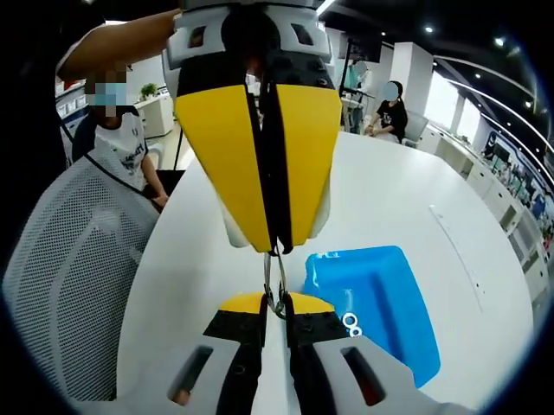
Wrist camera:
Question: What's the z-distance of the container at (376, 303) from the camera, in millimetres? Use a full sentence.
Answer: From the lens, the container at (376, 303) is about 179 millimetres away.

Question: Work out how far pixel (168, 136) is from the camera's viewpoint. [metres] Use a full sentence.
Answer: Pixel (168, 136) sits 2.524 metres from the camera.

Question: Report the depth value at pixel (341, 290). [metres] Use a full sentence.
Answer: The distance between the lens and pixel (341, 290) is 0.192 metres.

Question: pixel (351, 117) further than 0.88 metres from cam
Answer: Yes.

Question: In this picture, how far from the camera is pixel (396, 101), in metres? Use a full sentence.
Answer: The z-distance from the camera to pixel (396, 101) is 1.417 metres.

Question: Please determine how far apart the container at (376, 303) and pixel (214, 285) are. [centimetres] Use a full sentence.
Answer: The estimated distance from pixel (214, 285) to the container at (376, 303) is 19.6 centimetres.

